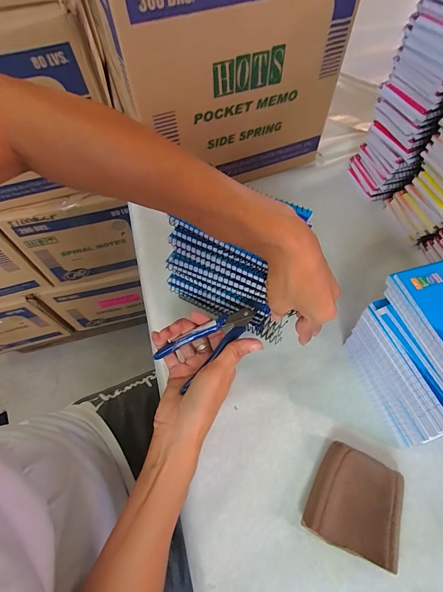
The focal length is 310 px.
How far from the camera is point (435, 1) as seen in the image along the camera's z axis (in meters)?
0.351

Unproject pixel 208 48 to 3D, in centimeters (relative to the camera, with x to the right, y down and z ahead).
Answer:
(-1.5, -29.2, 37.2)

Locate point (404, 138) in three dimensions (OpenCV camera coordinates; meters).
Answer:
(0.268, -0.230, 0.455)

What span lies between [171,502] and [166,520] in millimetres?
16

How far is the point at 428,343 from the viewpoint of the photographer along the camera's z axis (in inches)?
10.62

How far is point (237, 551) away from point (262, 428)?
119 mm

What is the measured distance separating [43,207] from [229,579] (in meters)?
0.744

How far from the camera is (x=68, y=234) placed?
30.73 inches

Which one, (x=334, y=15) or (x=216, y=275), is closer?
(x=216, y=275)

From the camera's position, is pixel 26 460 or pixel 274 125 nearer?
pixel 26 460

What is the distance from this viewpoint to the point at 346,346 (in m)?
0.403

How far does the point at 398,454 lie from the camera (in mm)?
343

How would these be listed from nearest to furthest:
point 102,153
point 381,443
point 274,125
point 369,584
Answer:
point 102,153
point 369,584
point 381,443
point 274,125

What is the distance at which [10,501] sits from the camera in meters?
0.259

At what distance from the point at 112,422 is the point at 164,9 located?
1.831 ft

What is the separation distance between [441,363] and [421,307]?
0.164 feet

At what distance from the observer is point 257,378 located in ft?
1.269

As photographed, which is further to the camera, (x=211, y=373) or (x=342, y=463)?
(x=342, y=463)

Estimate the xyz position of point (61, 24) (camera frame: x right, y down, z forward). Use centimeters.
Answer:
(-23.4, -39.8, 46.8)

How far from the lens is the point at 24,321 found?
3.461 feet

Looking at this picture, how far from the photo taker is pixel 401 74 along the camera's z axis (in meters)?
0.420

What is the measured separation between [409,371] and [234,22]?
42.4cm

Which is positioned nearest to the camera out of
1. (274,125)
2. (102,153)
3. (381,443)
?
(102,153)
